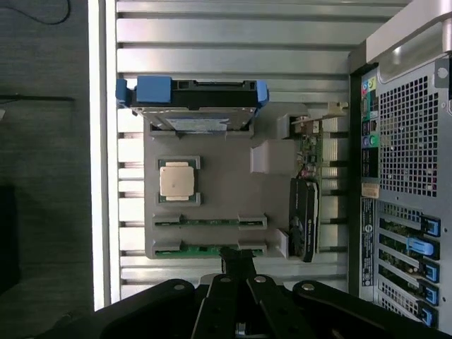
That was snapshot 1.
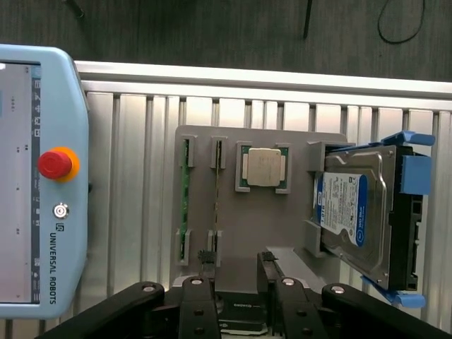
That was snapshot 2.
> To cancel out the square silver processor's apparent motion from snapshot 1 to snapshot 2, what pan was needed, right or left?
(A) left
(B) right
B
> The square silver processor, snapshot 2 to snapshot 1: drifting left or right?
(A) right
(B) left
B
